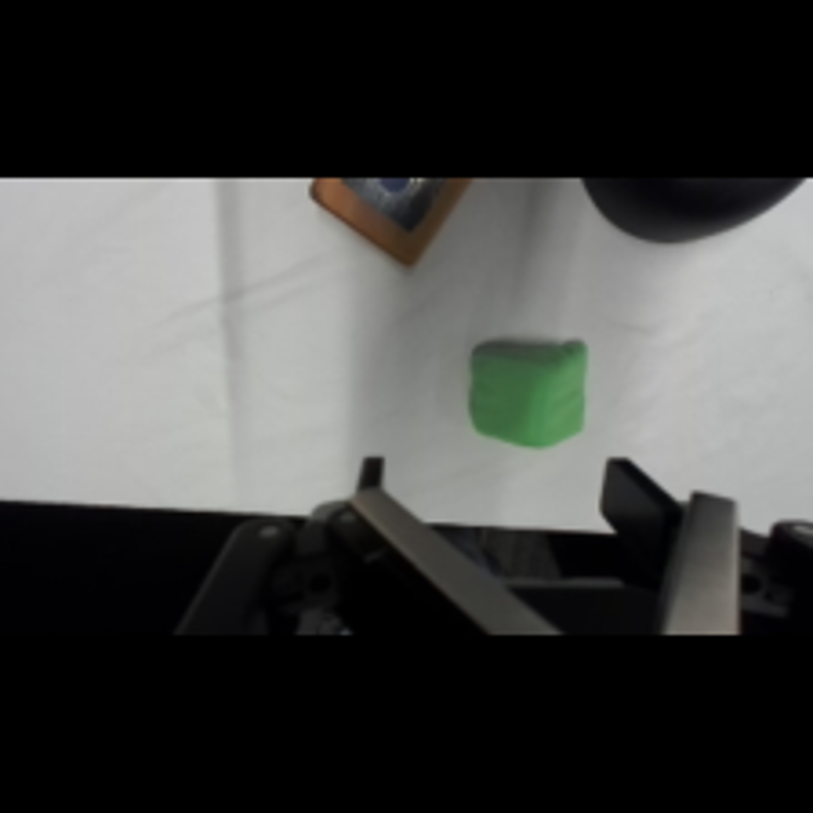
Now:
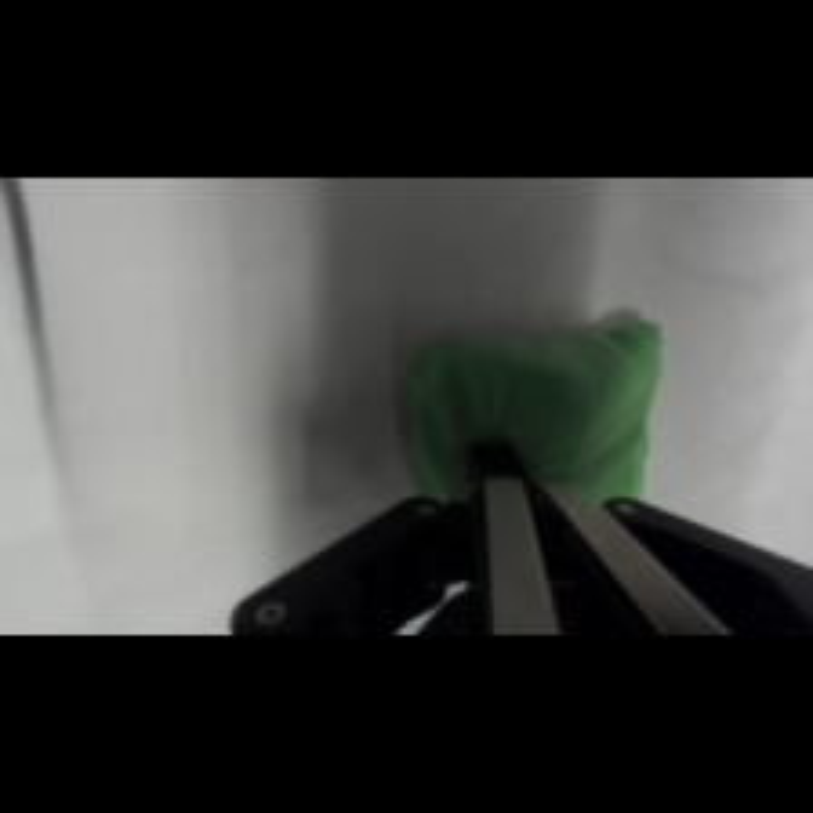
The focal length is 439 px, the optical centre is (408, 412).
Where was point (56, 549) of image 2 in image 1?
[309, 437]
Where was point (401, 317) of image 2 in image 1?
[467, 342]
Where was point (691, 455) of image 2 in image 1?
[608, 412]
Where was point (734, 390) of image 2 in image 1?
[631, 380]
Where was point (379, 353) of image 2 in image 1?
[456, 358]
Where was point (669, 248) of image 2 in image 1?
[595, 313]
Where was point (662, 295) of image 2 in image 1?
[592, 334]
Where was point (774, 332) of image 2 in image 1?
[652, 352]
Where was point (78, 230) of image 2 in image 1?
[339, 306]
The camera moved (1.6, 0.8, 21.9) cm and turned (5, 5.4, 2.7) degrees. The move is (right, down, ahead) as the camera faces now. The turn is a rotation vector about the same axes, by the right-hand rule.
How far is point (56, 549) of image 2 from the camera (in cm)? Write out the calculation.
Same point in image 1: (309, 437)
Lens distortion: small
With the camera's turn undone = (309, 437) rotated by (-5, -5.4, -2.7) degrees = (266, 483)
Disparity in x = 266 − 56 = 210 px
Pixels from centre = 266 − 408 = -142 px
Depth = (focal length × move right − pixels from centre × move ahead) ÷ disparity = (439 × 1.6 − (-142) × 21.9) ÷ 210 = (702.4 − (-3109.8)) ÷ 210 = 3812.2 ÷ 210 = 18.2 cm
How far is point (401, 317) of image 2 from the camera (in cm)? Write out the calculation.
Same point in image 1: (467, 342)
Lens distortion: small
With the camera's turn undone = (467, 342) rotated by (-5, -5.4, -2.7) degrees = (422, 380)
Disparity in y = 380 − 317 = 63 px
Pixels from centre = 380 − 412 = -32 px
Depth = (focal length × move down − pixels from centre × move ahead) ÷ disparity = (439 × 0.8 − (-32) × 21.9) ÷ 63 = (351.2 − (-700.8)) ÷ 63 = 1052 ÷ 63 = 16.7 cm
